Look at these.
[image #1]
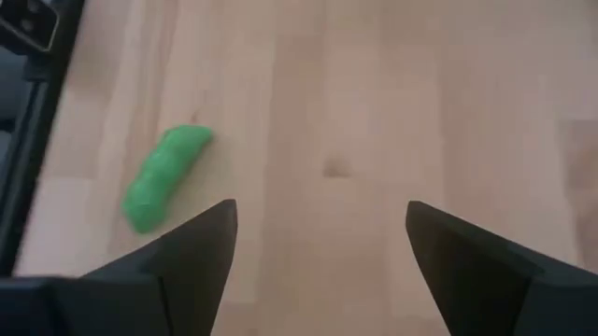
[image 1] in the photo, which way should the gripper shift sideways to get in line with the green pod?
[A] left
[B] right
[A] left
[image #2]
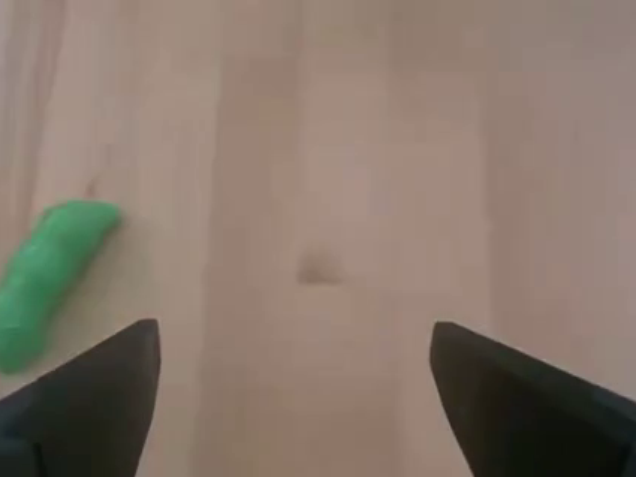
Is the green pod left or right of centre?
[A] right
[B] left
[B] left
